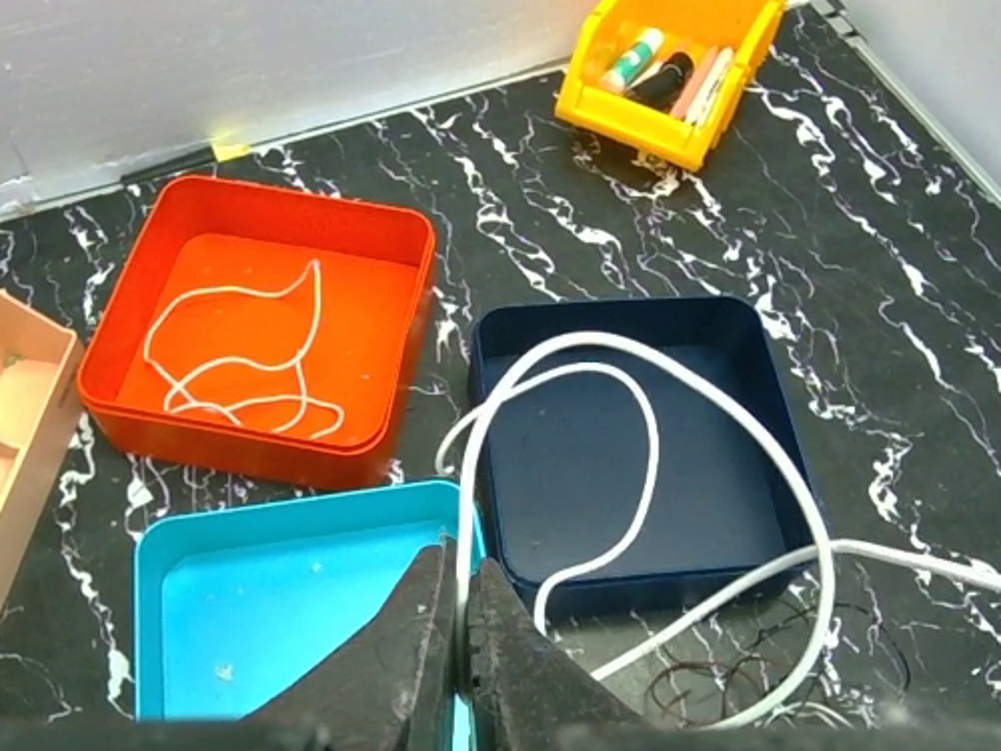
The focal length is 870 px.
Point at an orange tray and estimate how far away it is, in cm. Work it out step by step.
Location: (141, 341)
Opposite edges: (108, 301), (417, 359)
Apparent span = √((417 - 108)² + (359 - 301)²) = 314 px
Actual span ≈ 19.6 cm
Distance = focal length · actual span / apparent span = 870 · 19.6 / 314 = 54.3 cm
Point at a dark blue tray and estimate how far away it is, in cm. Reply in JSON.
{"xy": [713, 341], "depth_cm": 58.5}
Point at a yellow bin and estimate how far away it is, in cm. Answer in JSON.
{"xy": [669, 57], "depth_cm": 70.9}
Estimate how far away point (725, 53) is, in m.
0.706
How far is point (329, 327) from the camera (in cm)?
58.9
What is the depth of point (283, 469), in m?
0.519
